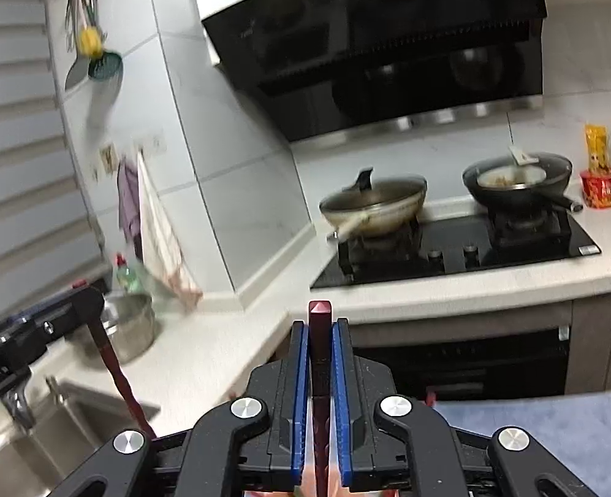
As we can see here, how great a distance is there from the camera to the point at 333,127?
4.068 feet

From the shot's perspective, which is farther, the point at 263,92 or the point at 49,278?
the point at 263,92

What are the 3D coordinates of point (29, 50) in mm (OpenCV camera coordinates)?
(-902, -628, 858)

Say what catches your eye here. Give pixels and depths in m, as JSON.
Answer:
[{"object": "blue-grey cloth", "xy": [595, 453], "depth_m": 0.332}]

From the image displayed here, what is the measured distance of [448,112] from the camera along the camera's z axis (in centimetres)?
110.1

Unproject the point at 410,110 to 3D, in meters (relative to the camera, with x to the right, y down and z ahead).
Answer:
(0.335, -0.442, 1.127)

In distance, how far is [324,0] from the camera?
0.815 metres

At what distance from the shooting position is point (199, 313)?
1.060 meters

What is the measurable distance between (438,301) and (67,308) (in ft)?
2.450

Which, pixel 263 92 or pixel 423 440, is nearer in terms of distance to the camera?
pixel 423 440

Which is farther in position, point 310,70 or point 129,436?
point 310,70

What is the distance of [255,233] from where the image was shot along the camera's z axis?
1.130m

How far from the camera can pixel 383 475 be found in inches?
2.50

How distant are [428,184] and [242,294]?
0.745 meters

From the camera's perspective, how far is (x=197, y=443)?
0.065m

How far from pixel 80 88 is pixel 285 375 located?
1.214 meters

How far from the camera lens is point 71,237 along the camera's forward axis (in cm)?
103.4

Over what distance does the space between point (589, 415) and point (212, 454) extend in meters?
0.583
